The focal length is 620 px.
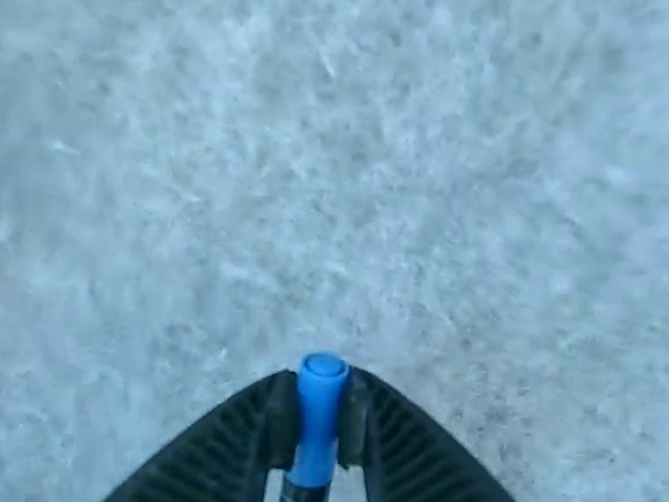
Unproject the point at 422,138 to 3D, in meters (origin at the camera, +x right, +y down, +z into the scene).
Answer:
(0.021, -0.027, 0.146)

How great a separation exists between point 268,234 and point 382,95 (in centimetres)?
4.5

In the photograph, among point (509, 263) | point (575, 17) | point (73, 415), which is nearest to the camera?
point (575, 17)

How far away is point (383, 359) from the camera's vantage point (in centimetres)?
16.7

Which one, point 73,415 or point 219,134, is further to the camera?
point 73,415

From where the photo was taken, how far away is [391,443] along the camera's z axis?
0.104 metres

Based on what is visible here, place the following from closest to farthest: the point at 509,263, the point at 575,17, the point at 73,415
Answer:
the point at 575,17
the point at 509,263
the point at 73,415

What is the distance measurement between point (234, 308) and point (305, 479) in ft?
0.196

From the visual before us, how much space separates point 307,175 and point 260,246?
2.3 centimetres

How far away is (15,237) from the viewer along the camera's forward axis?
0.167 m

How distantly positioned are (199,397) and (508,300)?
0.298 feet

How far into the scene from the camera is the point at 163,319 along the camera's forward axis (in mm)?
170

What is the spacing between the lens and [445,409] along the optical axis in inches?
6.72

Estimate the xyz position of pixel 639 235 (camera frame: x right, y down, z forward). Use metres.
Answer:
(0.075, -0.004, 0.149)

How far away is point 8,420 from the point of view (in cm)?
18.8

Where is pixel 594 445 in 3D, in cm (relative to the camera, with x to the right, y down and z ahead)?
(7.3, 5.5, 17.0)

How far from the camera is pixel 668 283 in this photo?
15.2 centimetres

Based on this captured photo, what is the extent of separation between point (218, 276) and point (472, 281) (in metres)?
0.067

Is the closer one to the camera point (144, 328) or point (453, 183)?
point (453, 183)

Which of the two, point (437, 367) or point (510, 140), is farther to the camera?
point (437, 367)

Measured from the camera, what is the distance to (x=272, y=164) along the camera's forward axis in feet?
0.500

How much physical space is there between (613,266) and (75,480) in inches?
6.67

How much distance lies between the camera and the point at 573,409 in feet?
0.547
